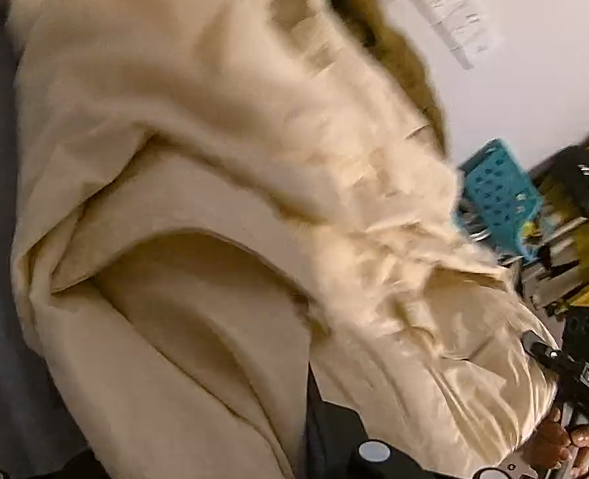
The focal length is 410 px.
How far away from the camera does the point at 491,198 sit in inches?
39.17

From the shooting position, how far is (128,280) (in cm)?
9.4

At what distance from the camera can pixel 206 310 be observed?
0.302 feet

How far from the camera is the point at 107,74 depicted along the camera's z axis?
120 millimetres

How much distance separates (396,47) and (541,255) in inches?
37.44

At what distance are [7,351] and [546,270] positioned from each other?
4.493 feet

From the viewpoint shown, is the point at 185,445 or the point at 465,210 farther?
the point at 465,210

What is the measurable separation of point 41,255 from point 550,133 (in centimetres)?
132.5

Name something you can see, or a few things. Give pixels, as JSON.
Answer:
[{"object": "cream garment", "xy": [210, 189]}]

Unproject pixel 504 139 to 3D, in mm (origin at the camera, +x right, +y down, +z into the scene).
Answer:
(591, -280, 999)

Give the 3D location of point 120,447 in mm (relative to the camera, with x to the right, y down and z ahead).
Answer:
(-33, 40, 65)

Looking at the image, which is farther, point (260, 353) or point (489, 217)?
point (489, 217)

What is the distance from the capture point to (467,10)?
23.21 inches

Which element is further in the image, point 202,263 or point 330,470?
point 202,263

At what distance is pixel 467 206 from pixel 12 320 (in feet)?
3.625

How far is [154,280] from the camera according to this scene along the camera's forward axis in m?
0.094

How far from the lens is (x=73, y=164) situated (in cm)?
9.9

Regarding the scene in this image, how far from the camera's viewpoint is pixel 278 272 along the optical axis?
106mm
